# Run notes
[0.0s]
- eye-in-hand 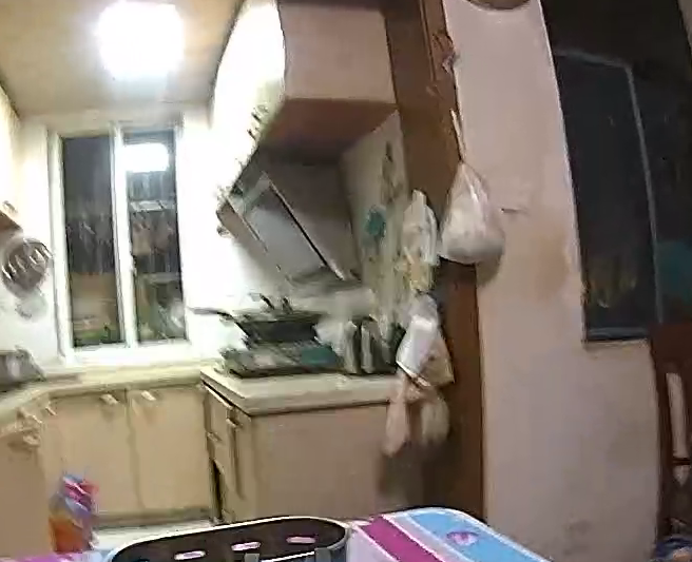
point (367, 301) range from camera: 2.43 m.
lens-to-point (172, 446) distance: 3.08 m.
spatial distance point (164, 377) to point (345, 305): 1.10 m.
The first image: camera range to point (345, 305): 2.60 m.
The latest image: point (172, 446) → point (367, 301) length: 1.36 m.
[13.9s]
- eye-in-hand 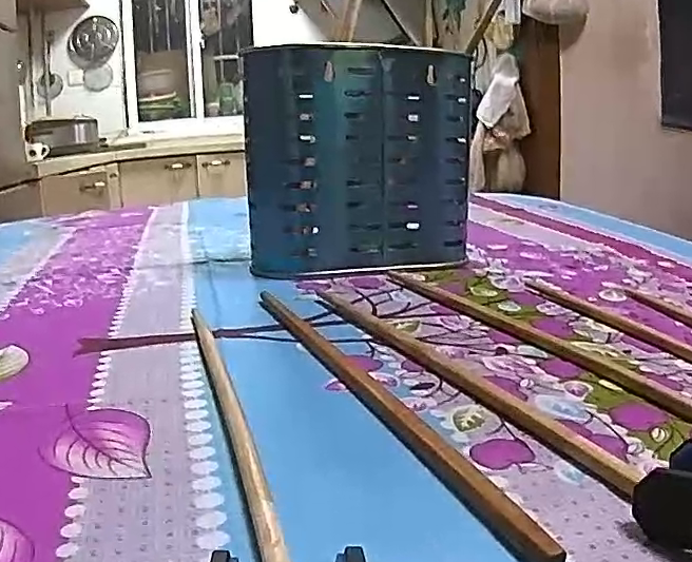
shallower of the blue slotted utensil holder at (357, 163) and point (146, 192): The blue slotted utensil holder at (357, 163).
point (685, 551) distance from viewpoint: 0.13 m.
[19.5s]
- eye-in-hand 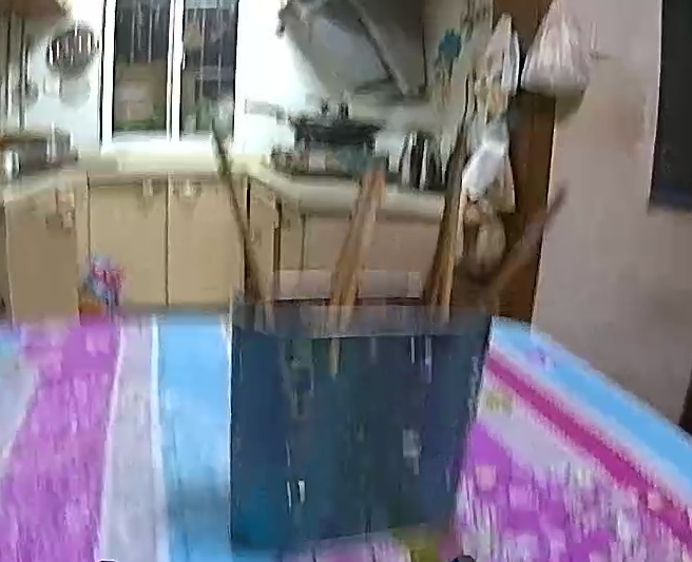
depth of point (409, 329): 0.33 m.
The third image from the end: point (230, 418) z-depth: 2.13 m.
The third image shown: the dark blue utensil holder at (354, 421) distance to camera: 0.33 m.
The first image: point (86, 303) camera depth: 3.57 m.
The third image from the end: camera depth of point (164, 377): 3.11 m.
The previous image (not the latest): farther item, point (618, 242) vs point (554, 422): Point (618, 242).
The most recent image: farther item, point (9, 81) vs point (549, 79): Point (9, 81).
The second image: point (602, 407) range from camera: 0.21 m.
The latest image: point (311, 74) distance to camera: 3.42 m.
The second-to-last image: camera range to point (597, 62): 1.62 m.
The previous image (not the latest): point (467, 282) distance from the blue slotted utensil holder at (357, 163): 0.10 m.
